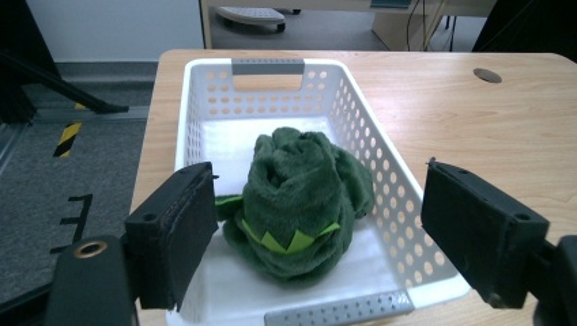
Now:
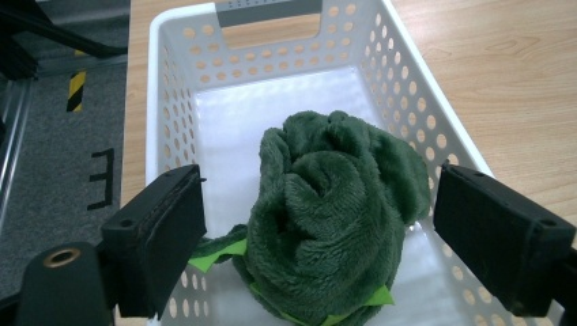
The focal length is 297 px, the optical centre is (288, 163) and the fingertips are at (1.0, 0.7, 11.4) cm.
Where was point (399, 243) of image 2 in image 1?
[349, 223]
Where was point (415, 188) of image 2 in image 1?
[362, 184]
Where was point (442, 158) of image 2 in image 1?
[387, 177]
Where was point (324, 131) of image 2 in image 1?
[300, 135]
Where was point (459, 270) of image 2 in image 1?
[394, 249]
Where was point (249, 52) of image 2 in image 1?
[249, 95]
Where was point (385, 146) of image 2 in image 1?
[342, 156]
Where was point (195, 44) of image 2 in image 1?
[212, 84]
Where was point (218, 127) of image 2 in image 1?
[219, 146]
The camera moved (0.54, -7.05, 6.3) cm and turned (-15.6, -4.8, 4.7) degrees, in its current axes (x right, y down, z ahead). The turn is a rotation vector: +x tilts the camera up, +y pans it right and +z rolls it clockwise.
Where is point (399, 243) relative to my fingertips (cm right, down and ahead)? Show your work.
In image 1: (349, 223)
Lens distortion: small
With the camera's turn undone = (349, 223) rotated by (15.6, 4.8, -4.7) degrees = (376, 135)
Parallax in y = 135 − 243 = -108 px
Pixels from centre = 135 − 163 = -28 px
Depth = (focal length × move down − pixels from centre × move ahead) ÷ parallax = (297 × (-7.05) − (-28) × 6.3) ÷ (-108) = (-2093.85 − (-176.4)) ÷ (-108) = -1917.45 ÷ (-108) = 17.8 cm
Right of the camera = (x − centre x) × depth ÷ focal length = (399 − 288) × 17.8 ÷ 297 = 6.7 cm
Down from the camera = (y − centre y) × depth ÷ focal length = (243 − 163) × 17.8 ÷ 297 = 4.8 cm
Offset = (right, down, depth) − fingertips = (6.7, 4.8, 17.8) − (1.0, 0.7, 11.4) = (5.7, 4.1, 6.4) cm
Between the fingers? no
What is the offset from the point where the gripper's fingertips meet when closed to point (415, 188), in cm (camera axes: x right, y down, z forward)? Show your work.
In image 1: (362, 184)
Lens distortion: small
With the camera's turn undone = (362, 184) rotated by (15.6, 4.8, -4.7) degrees = (389, 94)
Parallax in y = 94 − 188 = -94 px
Pixels from centre = 94 − 163 = -69 px
Depth = (focal length × move down − pixels from centre × move ahead) ÷ parallax = (297 × (-7.05) − (-69) × 6.3) ÷ (-94) = (-2093.85 − (-434.7)) ÷ (-94) = -1659.15 ÷ (-94) = 17.7 cm
Right of the camera = (x − centre x) × depth ÷ focal length = (415 − 288) × 17.7 ÷ 297 = 7.6 cm
Down from the camera = (y − centre y) × depth ÷ focal length = (188 − 163) × 17.7 ÷ 297 = 1.5 cm
Offset = (right, down, depth) − fingertips = (7.6, 1.5, 17.7) − (1.0, 0.7, 11.4) = (6.6, 0.8, 6.3) cm
Between the fingers? no
